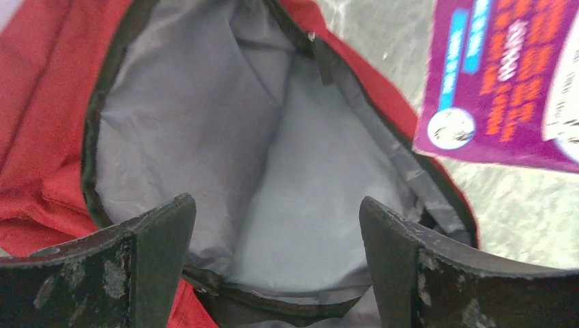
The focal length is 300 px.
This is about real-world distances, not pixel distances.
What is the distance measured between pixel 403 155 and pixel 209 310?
23.2 centimetres

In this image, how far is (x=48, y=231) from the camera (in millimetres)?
262

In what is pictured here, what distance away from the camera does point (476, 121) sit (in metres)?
0.152

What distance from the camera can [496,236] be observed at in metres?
0.301

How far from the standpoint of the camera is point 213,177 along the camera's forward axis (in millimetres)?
263

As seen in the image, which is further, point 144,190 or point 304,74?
point 304,74

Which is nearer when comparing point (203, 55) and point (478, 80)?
point (478, 80)

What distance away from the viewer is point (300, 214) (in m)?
0.301

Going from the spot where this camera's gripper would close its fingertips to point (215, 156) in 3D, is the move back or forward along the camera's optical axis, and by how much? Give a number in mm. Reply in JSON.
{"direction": "forward", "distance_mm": 112}

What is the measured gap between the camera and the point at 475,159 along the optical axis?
154 millimetres

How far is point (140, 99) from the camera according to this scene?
0.816ft

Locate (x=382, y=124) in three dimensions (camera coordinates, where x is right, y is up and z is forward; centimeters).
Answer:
(8.1, 3.6, 25.4)

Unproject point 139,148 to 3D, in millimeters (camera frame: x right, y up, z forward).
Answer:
(-128, 15, 253)

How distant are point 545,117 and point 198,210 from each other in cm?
24.1

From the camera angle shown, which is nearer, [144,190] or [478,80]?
[478,80]

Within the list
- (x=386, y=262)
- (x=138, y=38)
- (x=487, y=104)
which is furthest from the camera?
(x=138, y=38)

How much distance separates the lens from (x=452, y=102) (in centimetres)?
15.9

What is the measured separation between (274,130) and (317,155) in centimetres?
5.1

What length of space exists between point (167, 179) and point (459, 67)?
9.02 inches

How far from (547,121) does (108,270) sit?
18.0 cm

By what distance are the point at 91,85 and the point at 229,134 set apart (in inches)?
5.97

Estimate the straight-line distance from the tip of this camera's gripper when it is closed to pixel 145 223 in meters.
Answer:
0.065

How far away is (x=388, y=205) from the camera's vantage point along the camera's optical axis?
0.286 meters

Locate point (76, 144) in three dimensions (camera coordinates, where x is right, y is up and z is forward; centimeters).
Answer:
(-20.0, 2.0, 27.6)

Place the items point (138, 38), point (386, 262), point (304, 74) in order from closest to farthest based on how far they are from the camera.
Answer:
point (386, 262) → point (138, 38) → point (304, 74)

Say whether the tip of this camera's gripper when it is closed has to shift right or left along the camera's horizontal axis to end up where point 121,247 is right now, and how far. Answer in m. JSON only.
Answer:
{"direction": "left", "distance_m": 0.042}

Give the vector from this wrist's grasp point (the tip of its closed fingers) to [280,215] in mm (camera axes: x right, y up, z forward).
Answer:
(-2, -33, 153)
